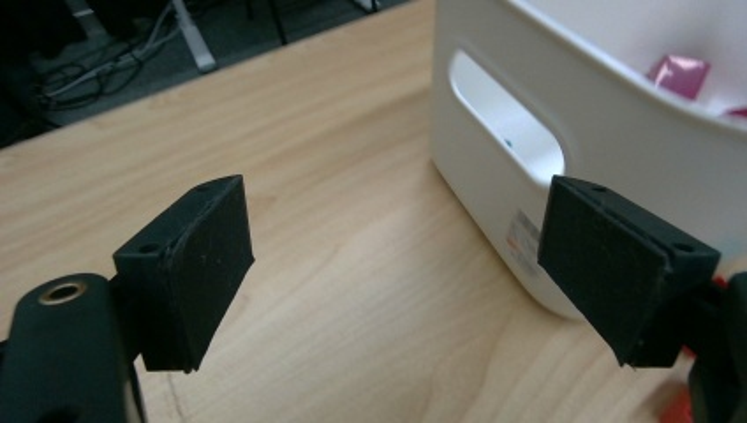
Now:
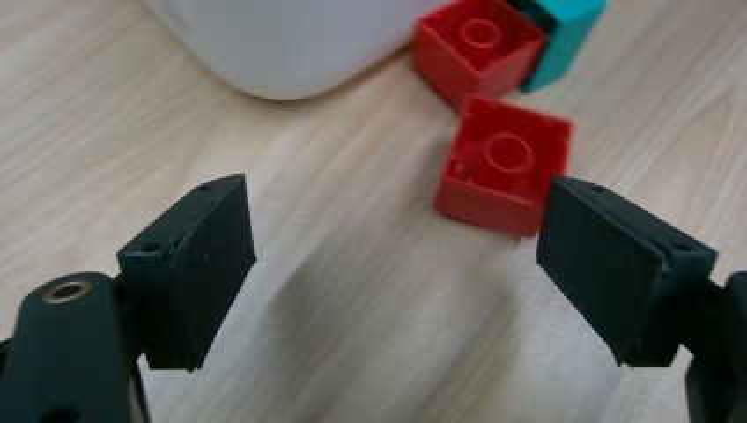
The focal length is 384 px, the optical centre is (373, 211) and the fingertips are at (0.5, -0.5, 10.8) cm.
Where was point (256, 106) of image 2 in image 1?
[536, 309]
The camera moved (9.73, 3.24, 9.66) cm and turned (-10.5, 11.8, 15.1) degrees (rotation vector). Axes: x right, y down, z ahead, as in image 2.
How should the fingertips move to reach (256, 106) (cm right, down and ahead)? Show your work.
In image 1: (536, 309)
Lens distortion: small
With the camera's turn undone = (536, 309) rotated by (10.5, -11.8, -15.1) degrees = (457, 202)
Parallax in x = 457 - 256 = 201 px
Pixels from centre = 457 - 373 = 84 px
Depth = (focal length * move right - pixels from centre * move ahead) / parallax = (384 * 9.73 - 84 * 9.66) / 201 = (3736.32 - 811.44) / 201 = 2924.88 / 201 = 14.6 cm
Right of the camera = (x - centre x) * depth / focal length = (256 - 373) * 14.6 / 384 = -4.4 cm
Down from the camera = (y - centre y) * depth / focal length = (106 - 211) * 14.6 / 384 = -4.0 cm
Offset = (right, down, depth) - fingertips = (-4.4, -4.0, 14.6) - (0.5, -0.5, 10.8) = (-4.9, -3.5, 3.8) cm
Is that point where the fingertips would close? no
